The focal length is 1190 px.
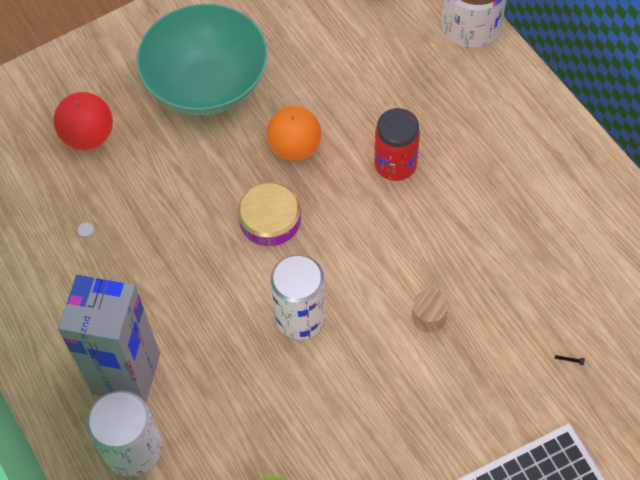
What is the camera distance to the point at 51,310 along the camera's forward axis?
1.58 m

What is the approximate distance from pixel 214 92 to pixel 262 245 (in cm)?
26.5

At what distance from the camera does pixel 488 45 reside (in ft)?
5.79

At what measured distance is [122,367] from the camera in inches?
55.38

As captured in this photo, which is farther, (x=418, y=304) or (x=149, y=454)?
(x=418, y=304)

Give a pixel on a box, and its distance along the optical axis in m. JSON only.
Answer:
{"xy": [109, 336], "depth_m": 1.332}

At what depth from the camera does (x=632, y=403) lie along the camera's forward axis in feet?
4.91

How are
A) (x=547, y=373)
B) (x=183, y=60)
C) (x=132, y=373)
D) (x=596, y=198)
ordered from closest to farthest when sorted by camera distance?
1. (x=132, y=373)
2. (x=547, y=373)
3. (x=596, y=198)
4. (x=183, y=60)

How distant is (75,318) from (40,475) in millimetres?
196

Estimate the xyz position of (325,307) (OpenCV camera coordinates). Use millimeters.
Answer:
(7, 87, 1535)

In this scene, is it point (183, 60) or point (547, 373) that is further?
point (183, 60)

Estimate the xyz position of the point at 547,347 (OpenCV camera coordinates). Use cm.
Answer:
(29.4, 13.9, 153.4)

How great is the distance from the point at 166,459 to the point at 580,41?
98.2 centimetres

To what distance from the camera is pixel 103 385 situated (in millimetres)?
1479

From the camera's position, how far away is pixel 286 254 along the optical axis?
160.7cm

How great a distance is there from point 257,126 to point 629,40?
0.59 metres

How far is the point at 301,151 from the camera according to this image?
64.27 inches

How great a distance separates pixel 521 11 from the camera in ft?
6.81
